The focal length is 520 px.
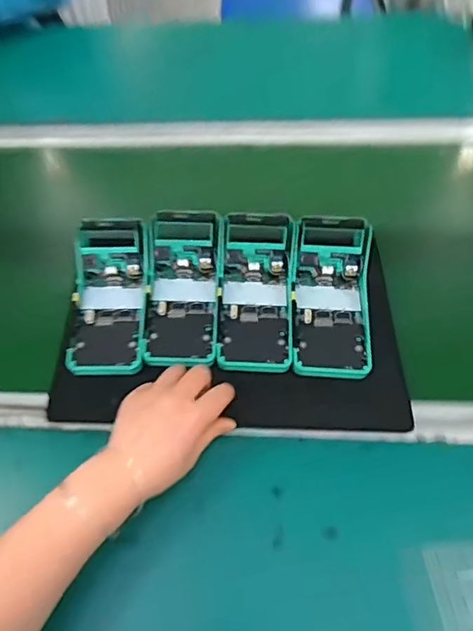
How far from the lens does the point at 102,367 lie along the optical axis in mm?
504

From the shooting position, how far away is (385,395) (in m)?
0.509

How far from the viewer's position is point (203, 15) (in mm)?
1881

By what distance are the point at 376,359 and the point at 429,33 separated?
0.700 meters

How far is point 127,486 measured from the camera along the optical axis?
0.387 m

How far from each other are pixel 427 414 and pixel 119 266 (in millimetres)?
345

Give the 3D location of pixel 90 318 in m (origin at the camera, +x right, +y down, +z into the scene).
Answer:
(-0.154, 0.005, 0.539)

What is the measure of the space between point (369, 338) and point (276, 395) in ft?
0.362

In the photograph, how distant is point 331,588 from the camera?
0.415 metres

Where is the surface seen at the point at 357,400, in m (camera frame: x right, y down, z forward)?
(0.113, 0.084, 0.508)

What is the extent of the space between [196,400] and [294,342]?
139mm

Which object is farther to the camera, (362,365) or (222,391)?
(362,365)

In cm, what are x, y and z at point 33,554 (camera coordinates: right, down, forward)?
(-14.2, 16.9, 33.8)

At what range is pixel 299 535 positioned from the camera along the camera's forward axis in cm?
43.6

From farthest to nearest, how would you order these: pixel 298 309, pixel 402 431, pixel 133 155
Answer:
pixel 133 155 > pixel 298 309 > pixel 402 431

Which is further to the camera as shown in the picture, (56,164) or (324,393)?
(56,164)

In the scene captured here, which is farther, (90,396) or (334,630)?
(90,396)

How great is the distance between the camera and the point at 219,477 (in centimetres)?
44.8

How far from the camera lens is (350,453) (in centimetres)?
47.9

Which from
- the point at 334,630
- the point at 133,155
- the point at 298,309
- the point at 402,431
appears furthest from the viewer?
the point at 133,155

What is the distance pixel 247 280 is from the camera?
1.932 feet

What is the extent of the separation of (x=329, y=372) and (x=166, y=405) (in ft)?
0.563

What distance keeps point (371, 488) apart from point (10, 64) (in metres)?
0.949
